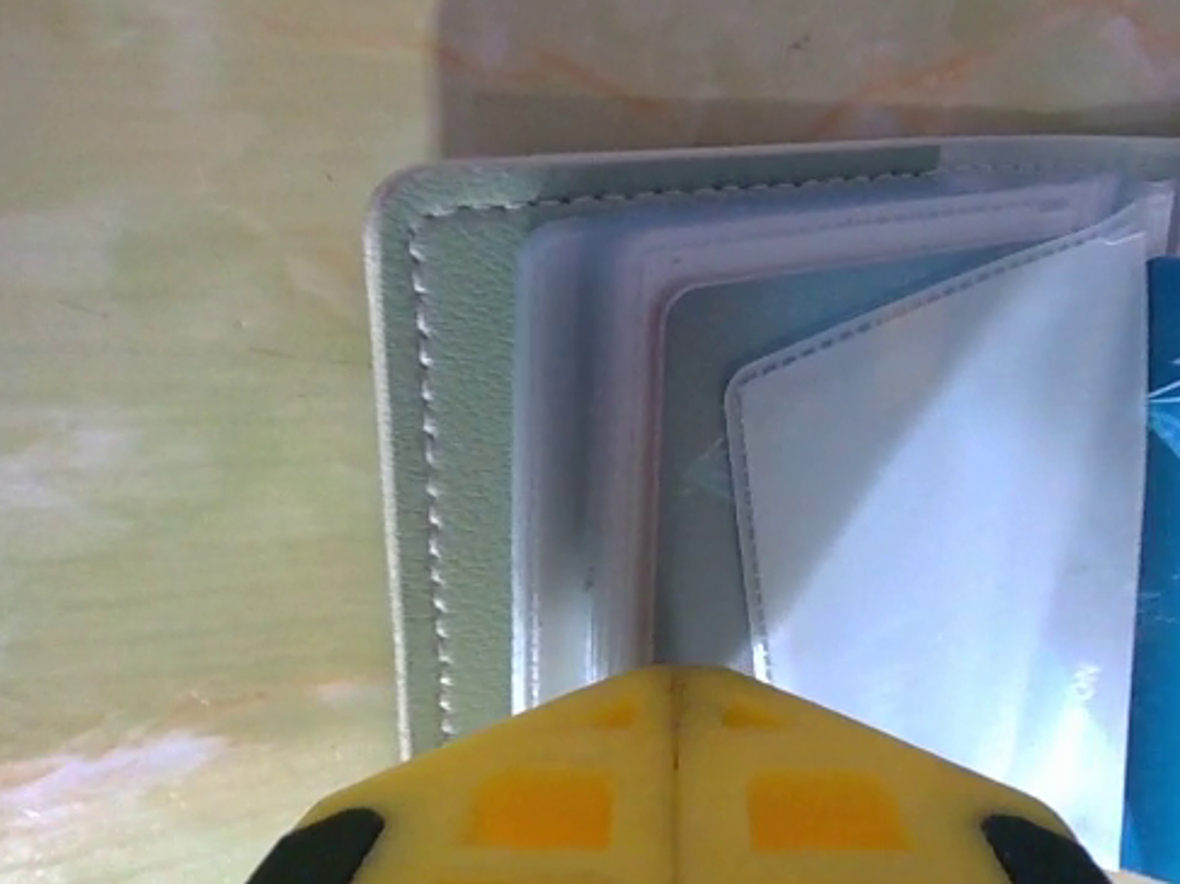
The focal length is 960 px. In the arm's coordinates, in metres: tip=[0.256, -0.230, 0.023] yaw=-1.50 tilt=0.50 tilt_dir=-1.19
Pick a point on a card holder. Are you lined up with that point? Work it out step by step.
Card holder: at (413, 507)
Spot straight below the gripper: (677, 657)
Offset right in the image ≈ -0.024 m
Offset up in the image ≈ 0.022 m
Image right, in the arm's axes = (cos(yaw), sin(yaw)) = (cos(-1.50), sin(-1.50)) = (0.071, -0.997)
Image up, in the arm's axes = (-sin(yaw), cos(yaw)) = (0.997, 0.071)
Move = offset right × image right + offset up × image up = -0.024 × (0.071, -0.997) + 0.022 × (0.997, 0.071) = (0.020, 0.025) m
Target = tip + move = (0.256, -0.230) + (0.020, 0.025) = (0.276, -0.205) m
Length of the move = √(0.020² + 0.025²) = 0.032 m
Lined up (within 0.02 m)? 0.032 ≥ 0.02, so no
